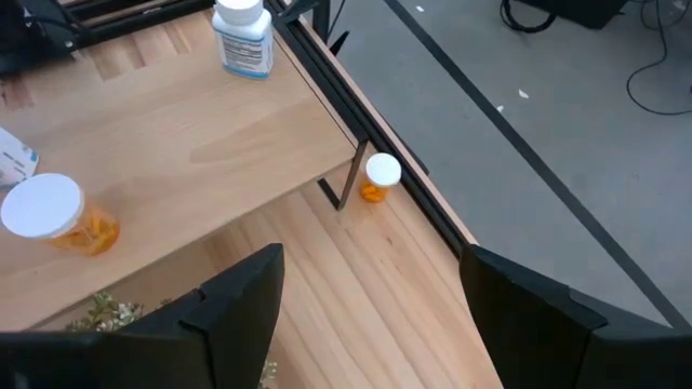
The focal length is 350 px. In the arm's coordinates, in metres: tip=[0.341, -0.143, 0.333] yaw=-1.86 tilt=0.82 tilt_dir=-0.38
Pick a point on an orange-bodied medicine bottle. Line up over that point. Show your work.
Orange-bodied medicine bottle: at (49, 214)
Where the gripper would land: (323, 338)
Gap right in the picture: about -0.190 m
Gap up in the picture: about 0.058 m
Picture right, in the arm's axes = (cos(yaw), sin(yaw)) = (cos(-1.86), sin(-1.86)) = (-0.285, -0.958)
Picture up, in the arm's axes = (-sin(yaw), cos(yaw)) = (0.958, -0.285)
Move = gap right * picture right + gap up * picture up = -0.190 * (-0.285, -0.958) + 0.058 * (0.958, -0.285) = (0.110, 0.165) m
Target = tip + move = (0.341, -0.143) + (0.110, 0.165) = (0.451, 0.022) m
Distance to move = sqrt(0.110^2 + 0.165^2) = 0.198 m
Lined up before the move (within 0.02 m)? 0.198 >= 0.02, so no
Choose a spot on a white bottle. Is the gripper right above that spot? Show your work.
White bottle: at (241, 22)
Where the gripper would land: (323, 338)
Gap right in the picture: about -0.091 m
Gap up in the picture: about 0.254 m
Picture right, in the arm's axes = (cos(yaw), sin(yaw)) = (cos(-1.86), sin(-1.86)) = (-0.285, -0.958)
Picture up, in the arm's axes = (-sin(yaw), cos(yaw)) = (0.958, -0.285)
Move = gap right * picture right + gap up * picture up = -0.091 * (-0.285, -0.958) + 0.254 * (0.958, -0.285) = (0.269, 0.015) m
Target = tip + move = (0.341, -0.143) + (0.269, 0.015) = (0.610, -0.128) m
Distance to move = sqrt(0.269^2 + 0.015^2) = 0.269 m
Lined up (within 0.02 m)? 0.269 >= 0.02, so no
